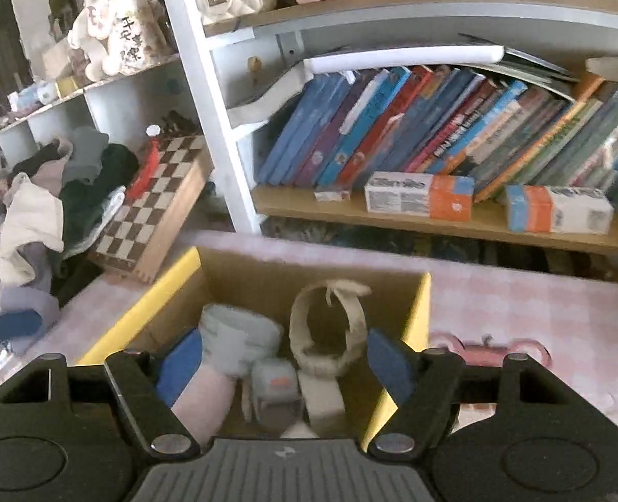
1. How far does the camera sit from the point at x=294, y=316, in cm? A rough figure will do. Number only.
33
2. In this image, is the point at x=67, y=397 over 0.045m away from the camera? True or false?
True
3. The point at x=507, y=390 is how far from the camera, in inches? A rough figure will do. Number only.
3
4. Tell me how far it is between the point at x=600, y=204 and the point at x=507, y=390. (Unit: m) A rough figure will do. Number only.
0.45
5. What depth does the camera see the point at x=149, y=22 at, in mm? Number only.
499
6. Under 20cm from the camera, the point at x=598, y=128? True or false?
False
